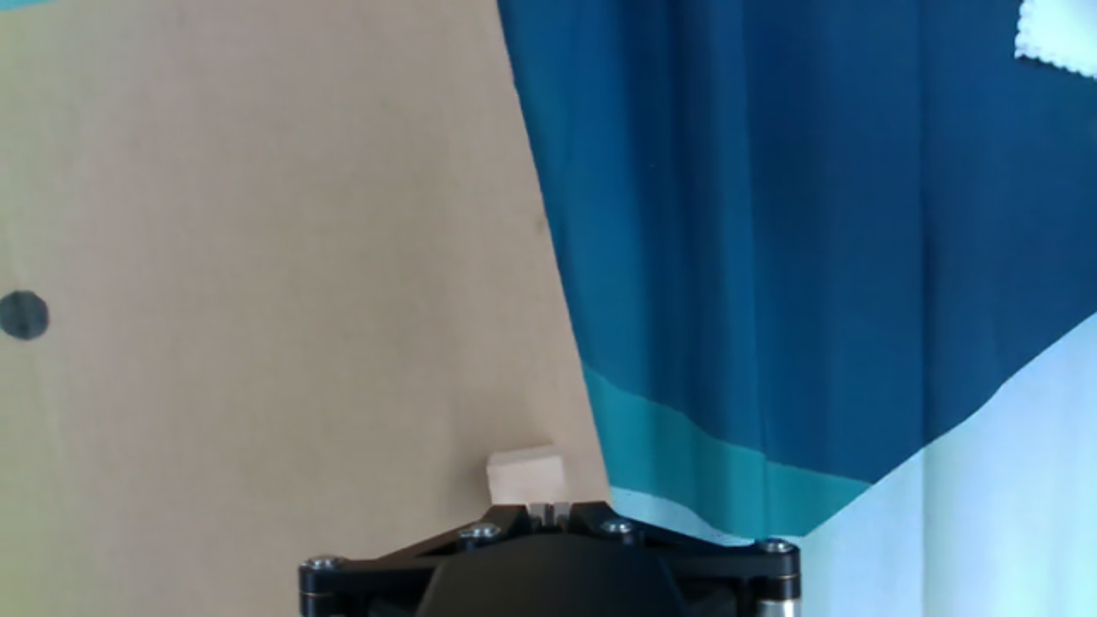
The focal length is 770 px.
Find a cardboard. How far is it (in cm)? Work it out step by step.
Position in the image: (276, 240)
Edge pixels: (50, 308), (564, 308)
Apparent size = 564 - 50 = 514 px
Physical size ≈ 22.6 cm
Distance from the camera = focal length × physical size / apparent size = 770 × 22.6 / 514 = 33.9 cm
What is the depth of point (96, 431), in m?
0.339
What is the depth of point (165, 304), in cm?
34.3
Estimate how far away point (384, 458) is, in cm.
34.4
